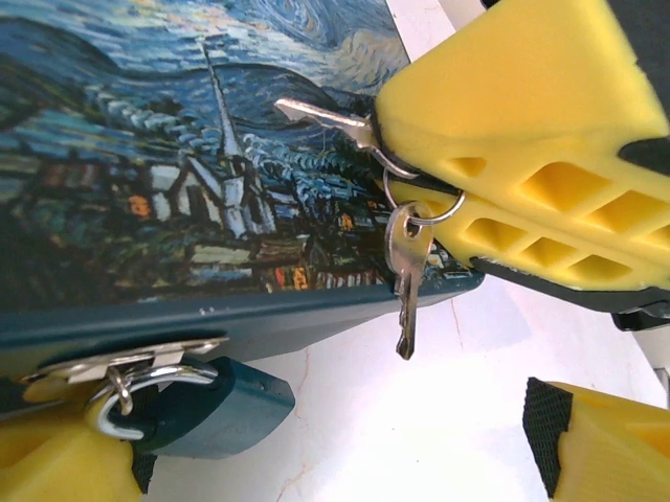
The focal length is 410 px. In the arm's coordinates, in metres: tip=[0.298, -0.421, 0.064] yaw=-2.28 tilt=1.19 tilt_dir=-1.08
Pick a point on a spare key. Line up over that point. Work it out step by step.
Spare key: at (404, 274)
Spot straight below the gripper: (243, 432)
Gap right in the picture ≈ -0.013 m (measured parallel to the ground, though from here the point appears right of the landing spot)
Gap up in the picture ≈ 0.014 m
Picture right, in the arm's axes = (cos(yaw), sin(yaw)) = (cos(-2.28), sin(-2.28)) = (-0.651, -0.759)
Picture up, in the arm's axes = (-sin(yaw), cos(yaw)) = (0.759, -0.651)
Move = gap right · picture right + gap up · picture up = -0.013 · (-0.651, -0.759) + 0.014 · (0.759, -0.651) = (0.019, 0.001) m
New position = tip + move = (0.298, -0.421) + (0.019, 0.001) = (0.317, -0.420) m
Length of the move = √(0.019² + 0.001²) = 0.019 m
Lined up before moving (within 0.02 m)? 0.019 < 0.02, so yes
